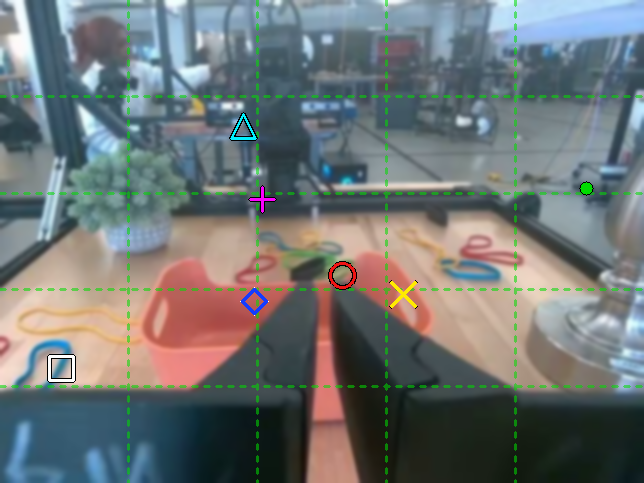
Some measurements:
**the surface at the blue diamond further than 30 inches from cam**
no

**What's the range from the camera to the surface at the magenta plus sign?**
29.7 inches

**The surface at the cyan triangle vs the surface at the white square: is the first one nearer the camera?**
no

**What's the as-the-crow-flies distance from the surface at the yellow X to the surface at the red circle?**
6.4 inches

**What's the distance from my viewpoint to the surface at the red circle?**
21.5 inches

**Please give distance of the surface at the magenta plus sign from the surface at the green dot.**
155.1 inches

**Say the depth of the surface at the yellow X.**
15.3 inches

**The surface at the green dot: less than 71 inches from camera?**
no

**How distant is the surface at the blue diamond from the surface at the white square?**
7.2 inches

